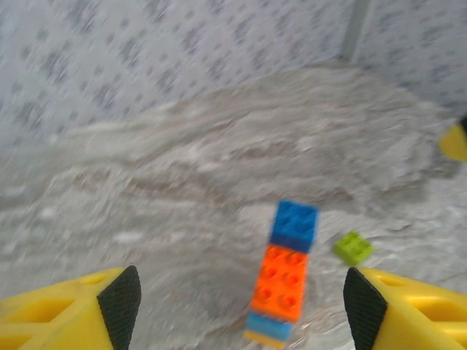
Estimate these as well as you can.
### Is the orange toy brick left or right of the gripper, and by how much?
3.2 cm right

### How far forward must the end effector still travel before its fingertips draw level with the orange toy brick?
approximately 7.8 cm

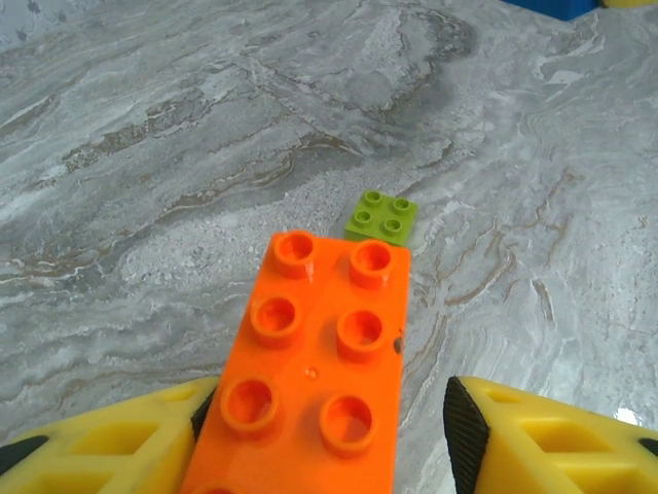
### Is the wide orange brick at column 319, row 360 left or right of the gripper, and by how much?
0.4 cm left

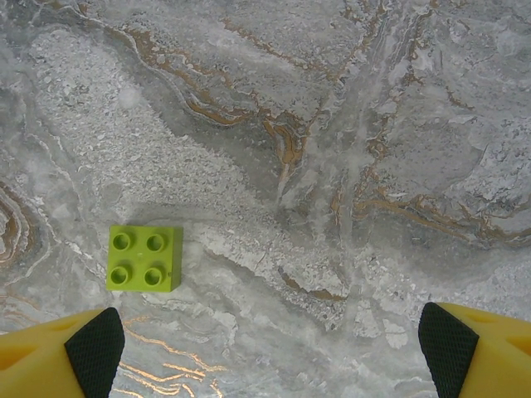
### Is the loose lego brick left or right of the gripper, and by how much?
5.9 cm left

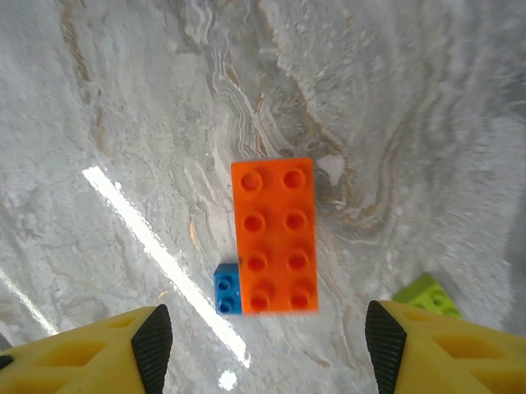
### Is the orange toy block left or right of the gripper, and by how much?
0.3 cm right

